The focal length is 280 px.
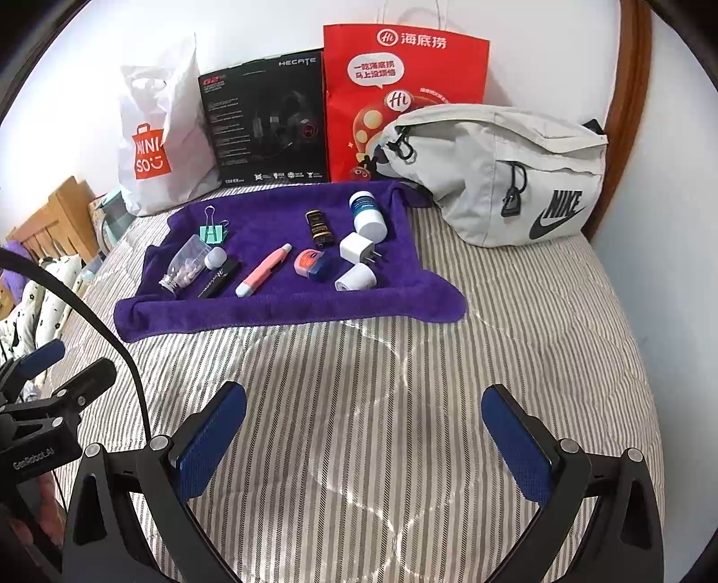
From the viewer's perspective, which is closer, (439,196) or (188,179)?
(439,196)

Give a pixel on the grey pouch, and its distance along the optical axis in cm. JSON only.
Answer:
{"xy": [498, 175], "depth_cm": 25.6}

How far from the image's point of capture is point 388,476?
0.182 metres

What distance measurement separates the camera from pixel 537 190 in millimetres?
264

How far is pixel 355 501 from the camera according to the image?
0.558 feet

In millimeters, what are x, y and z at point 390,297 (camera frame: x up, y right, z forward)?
(7, 22, 243)

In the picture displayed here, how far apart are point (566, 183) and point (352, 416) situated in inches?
15.23

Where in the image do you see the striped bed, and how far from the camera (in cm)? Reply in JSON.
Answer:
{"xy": [404, 358], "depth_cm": 24.5}

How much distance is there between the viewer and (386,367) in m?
0.241

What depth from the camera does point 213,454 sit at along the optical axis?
0.074 metres

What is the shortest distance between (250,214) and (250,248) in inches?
2.99

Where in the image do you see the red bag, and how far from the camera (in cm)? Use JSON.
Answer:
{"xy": [406, 90], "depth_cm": 28.5}

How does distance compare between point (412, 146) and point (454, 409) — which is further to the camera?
point (412, 146)

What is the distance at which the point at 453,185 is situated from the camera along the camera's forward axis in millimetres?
300

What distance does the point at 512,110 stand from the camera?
0.896ft

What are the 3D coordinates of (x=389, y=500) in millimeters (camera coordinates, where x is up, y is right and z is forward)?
(-146, 18, 169)

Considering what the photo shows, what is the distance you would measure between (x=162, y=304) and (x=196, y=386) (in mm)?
98

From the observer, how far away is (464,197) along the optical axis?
299 mm

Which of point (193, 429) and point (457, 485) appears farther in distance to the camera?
point (457, 485)

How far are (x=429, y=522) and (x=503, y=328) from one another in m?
0.200
